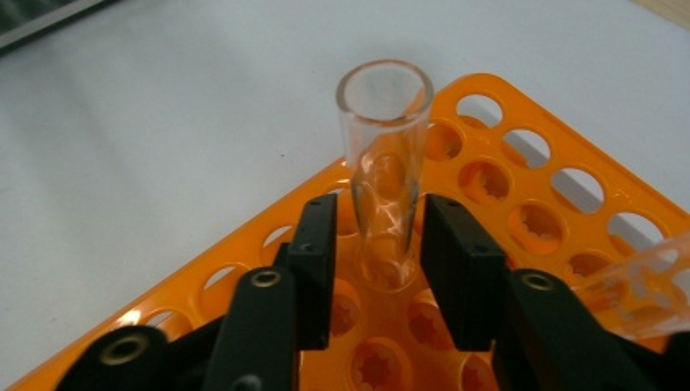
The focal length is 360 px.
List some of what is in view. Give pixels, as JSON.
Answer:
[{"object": "orange rack", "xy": [521, 129]}, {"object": "clear tube", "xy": [384, 163]}]

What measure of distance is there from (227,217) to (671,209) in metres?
0.174

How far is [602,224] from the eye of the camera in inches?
4.49

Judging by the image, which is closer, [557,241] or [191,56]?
[557,241]

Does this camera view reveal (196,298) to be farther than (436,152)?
No

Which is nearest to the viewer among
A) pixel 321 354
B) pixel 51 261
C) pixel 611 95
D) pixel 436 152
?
pixel 321 354

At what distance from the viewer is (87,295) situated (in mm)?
159

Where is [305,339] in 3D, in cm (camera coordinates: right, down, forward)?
(-0.8, 3.0, 7.3)

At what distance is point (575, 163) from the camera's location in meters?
0.123

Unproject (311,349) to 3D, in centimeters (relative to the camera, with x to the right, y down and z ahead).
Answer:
(-0.7, 3.2, 7.4)

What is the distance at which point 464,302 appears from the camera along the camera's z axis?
0.227 feet

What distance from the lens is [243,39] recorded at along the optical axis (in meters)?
0.228

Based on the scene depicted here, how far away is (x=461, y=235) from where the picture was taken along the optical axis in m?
0.073

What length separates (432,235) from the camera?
86 millimetres

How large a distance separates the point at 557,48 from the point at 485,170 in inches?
5.59

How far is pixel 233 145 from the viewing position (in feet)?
0.629

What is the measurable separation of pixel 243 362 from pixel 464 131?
113 millimetres

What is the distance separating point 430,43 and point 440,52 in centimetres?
1.0
